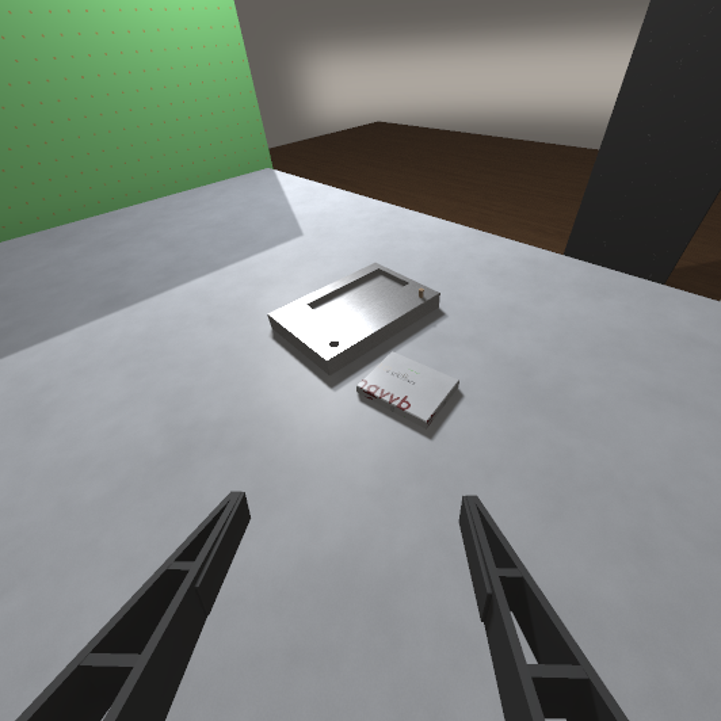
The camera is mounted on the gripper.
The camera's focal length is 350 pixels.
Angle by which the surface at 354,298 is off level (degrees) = 0
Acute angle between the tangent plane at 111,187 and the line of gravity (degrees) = 0
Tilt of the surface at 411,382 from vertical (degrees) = 90
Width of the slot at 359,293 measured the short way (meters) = 0.05
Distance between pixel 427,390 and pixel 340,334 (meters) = 0.10
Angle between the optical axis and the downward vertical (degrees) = 48
